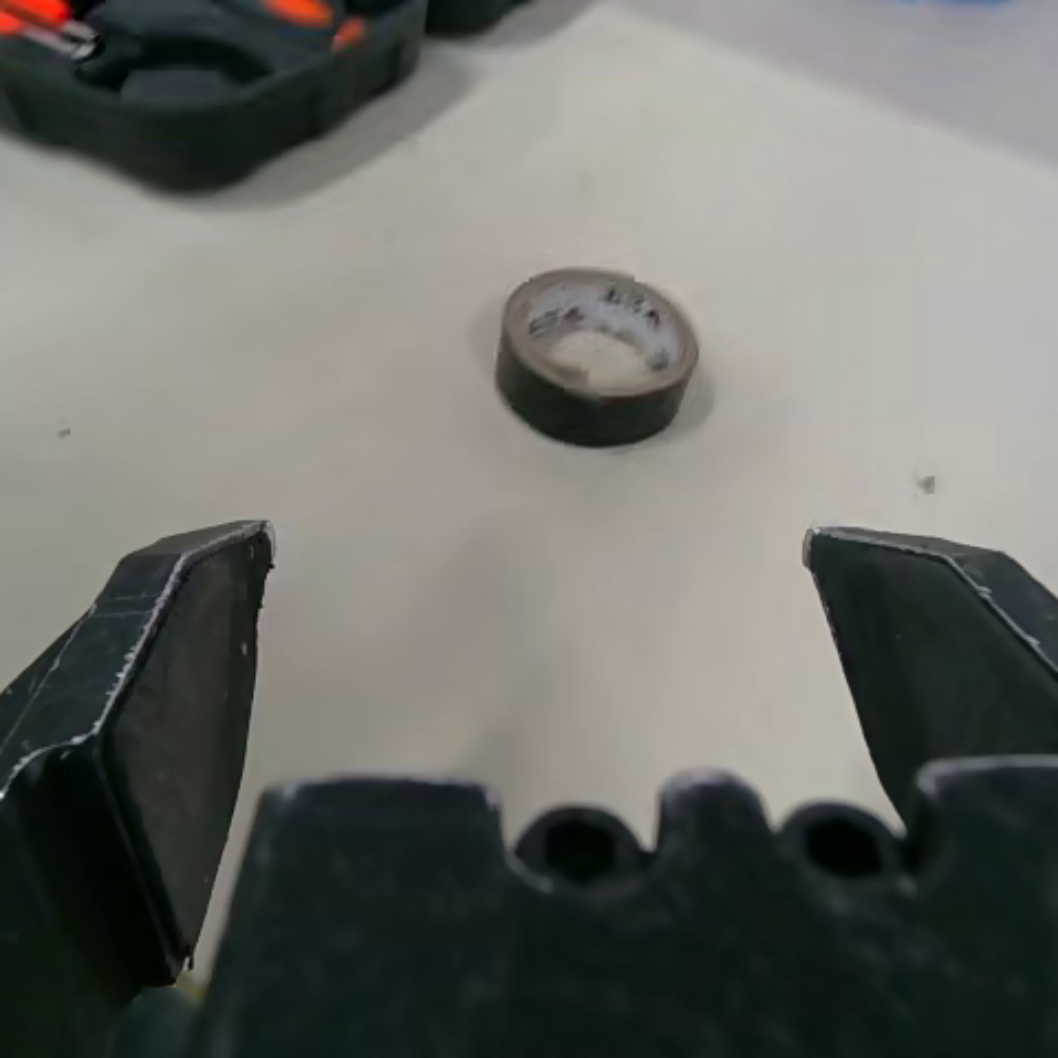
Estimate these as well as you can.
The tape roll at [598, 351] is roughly 0.049 m across.
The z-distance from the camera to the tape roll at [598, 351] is 0.230 m.
